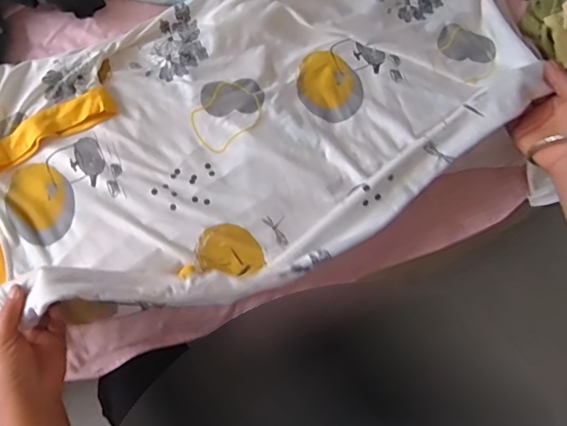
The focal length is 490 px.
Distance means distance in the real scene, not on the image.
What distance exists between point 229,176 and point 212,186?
24 millimetres

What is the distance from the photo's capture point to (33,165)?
59.0 cm

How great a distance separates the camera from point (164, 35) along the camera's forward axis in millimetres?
656

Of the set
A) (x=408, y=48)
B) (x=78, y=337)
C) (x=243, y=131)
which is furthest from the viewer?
(x=408, y=48)

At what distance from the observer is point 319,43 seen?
2.266 feet

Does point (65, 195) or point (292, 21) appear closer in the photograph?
point (65, 195)

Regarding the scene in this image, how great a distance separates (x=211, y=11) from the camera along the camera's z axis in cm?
66.4

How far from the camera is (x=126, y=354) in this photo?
1.949 ft

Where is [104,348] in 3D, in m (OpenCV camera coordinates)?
(-0.213, 0.158, 0.582)

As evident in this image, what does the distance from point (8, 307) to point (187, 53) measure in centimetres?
39.4

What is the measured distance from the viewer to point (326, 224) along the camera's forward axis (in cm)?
57.5

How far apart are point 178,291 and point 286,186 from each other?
19.5 centimetres

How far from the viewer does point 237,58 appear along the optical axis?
0.661 m

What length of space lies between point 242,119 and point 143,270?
232 mm

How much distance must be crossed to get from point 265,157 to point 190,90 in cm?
14.3

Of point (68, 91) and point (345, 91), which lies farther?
point (345, 91)

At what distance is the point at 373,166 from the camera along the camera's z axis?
63.6 cm

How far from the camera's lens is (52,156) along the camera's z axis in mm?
593

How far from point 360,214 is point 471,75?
0.912 ft

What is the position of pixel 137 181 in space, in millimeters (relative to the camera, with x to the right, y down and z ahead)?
(-184, -39, 599)

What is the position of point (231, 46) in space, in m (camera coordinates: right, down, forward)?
(-0.073, -0.233, 0.667)

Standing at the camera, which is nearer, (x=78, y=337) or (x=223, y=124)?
(x=78, y=337)

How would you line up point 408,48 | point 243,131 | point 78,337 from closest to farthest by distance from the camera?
point 78,337, point 243,131, point 408,48
